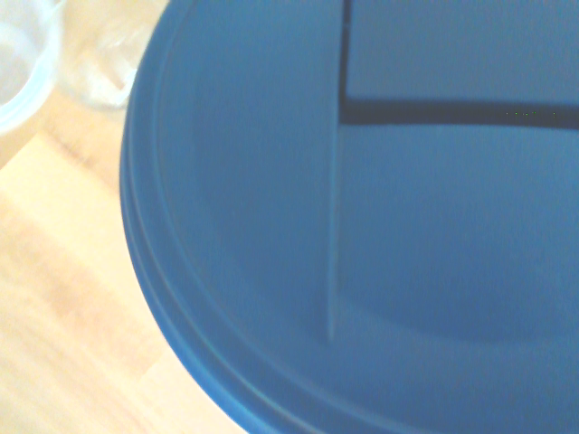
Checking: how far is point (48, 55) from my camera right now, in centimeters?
45.1 centimeters.
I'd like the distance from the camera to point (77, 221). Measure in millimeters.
447 millimeters.
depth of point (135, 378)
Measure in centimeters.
44.5 centimeters.
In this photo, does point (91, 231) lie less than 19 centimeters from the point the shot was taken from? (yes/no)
No.
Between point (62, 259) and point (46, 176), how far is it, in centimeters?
6.8 centimeters.
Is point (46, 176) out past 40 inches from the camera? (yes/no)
No.
